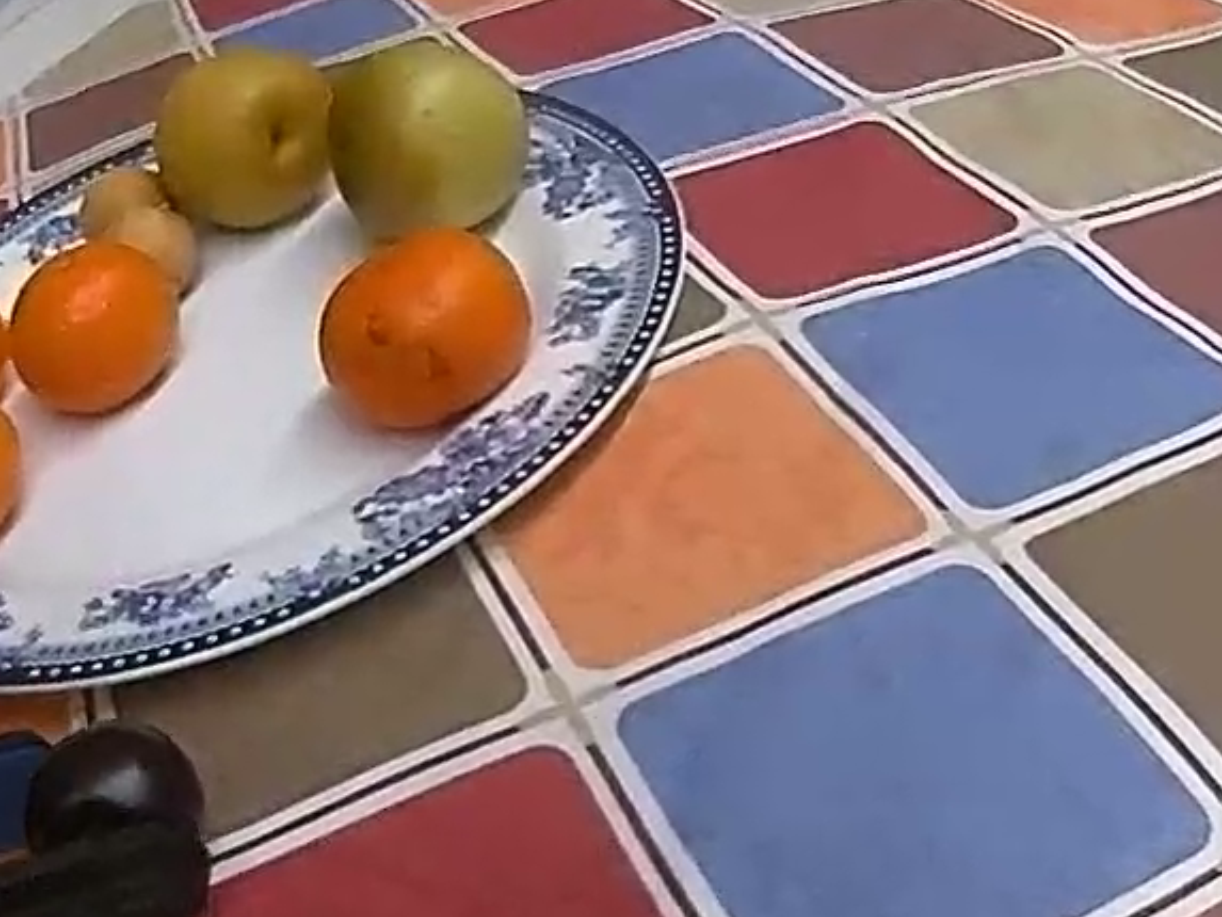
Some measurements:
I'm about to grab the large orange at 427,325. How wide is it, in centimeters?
approximately 4.2 centimeters
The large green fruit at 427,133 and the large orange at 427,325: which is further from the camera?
the large green fruit
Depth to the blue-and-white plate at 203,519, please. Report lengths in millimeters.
approximately 246 millimeters
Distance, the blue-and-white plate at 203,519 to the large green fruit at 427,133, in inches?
approximately 4.0 inches
